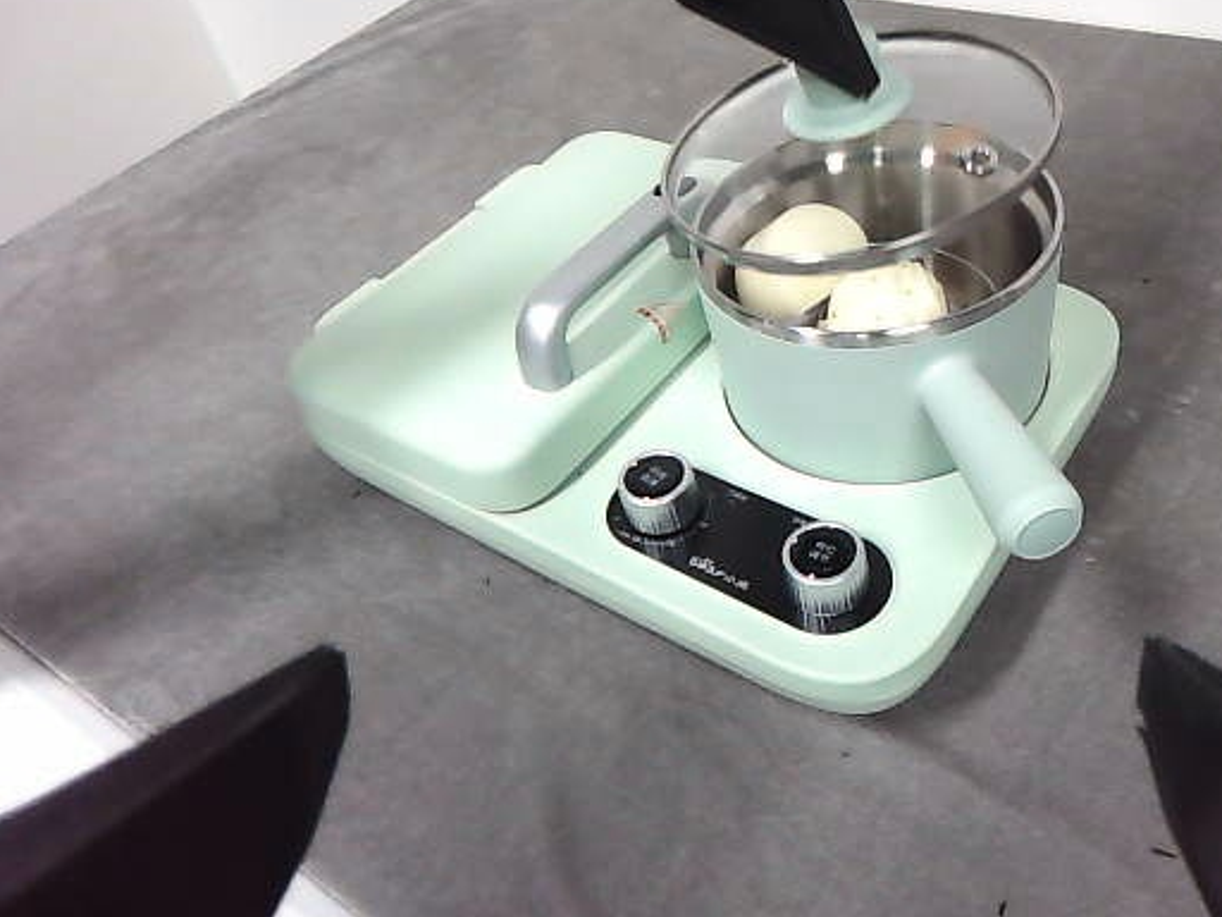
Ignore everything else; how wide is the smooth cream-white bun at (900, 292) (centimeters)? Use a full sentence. The true width of the smooth cream-white bun at (900, 292) is 2.4 cm.
